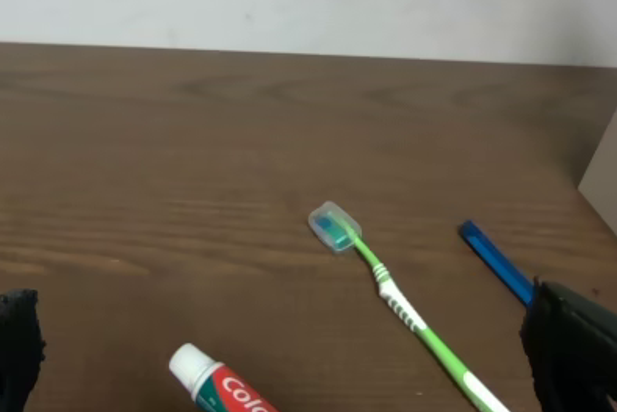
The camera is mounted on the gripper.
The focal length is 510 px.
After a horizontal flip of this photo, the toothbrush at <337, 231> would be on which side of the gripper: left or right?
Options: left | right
left
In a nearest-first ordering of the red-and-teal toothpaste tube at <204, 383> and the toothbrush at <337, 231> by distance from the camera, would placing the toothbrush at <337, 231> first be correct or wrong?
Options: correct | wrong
wrong
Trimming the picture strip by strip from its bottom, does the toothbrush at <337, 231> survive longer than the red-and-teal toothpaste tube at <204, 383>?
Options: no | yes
yes
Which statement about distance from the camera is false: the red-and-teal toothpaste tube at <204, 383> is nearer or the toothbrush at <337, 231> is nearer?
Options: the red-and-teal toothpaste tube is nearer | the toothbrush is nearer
the toothbrush is nearer
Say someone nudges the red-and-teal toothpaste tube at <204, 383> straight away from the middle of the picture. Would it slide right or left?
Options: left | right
left
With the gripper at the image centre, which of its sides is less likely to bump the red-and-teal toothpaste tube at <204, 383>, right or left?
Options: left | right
right
